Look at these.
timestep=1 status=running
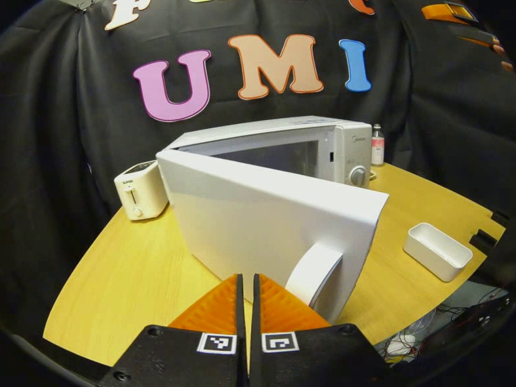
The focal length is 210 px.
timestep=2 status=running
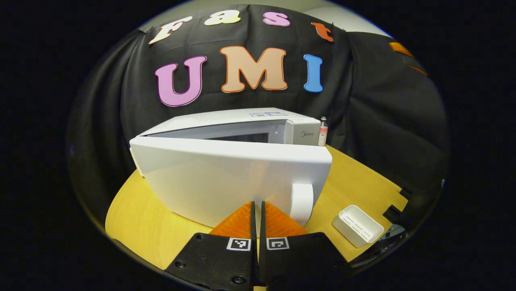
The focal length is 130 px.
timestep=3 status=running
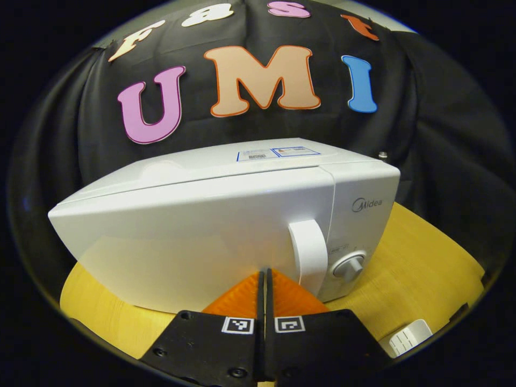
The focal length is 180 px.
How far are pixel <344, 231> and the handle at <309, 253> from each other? ~4.4 centimetres
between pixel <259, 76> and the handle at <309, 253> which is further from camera Pixel <259, 76>
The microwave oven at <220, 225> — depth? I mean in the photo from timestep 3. ~11.1 centimetres
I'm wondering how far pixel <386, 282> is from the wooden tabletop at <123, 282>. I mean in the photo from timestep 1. ~48.5 centimetres
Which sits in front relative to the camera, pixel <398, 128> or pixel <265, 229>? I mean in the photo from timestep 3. Pixel <265, 229>
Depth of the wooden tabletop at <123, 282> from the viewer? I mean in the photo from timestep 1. ~32.0 centimetres
